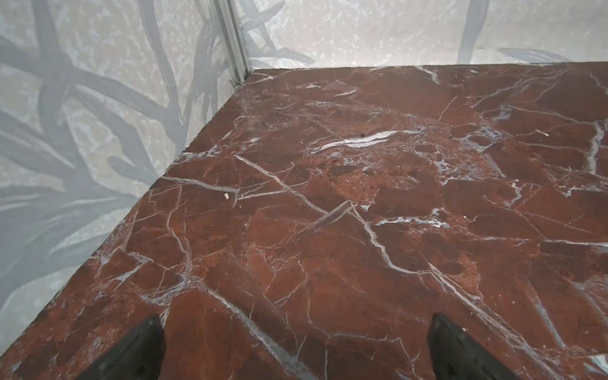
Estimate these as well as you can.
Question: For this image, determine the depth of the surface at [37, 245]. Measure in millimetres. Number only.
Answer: 262

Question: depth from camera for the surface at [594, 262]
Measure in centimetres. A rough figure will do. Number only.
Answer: 19

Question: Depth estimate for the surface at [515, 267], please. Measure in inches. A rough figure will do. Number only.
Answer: 8

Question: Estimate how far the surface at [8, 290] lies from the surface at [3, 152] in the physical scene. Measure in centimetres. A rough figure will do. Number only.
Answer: 12

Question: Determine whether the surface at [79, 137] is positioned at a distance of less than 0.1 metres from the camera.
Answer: no

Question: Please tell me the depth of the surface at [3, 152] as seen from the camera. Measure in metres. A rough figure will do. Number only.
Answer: 0.23

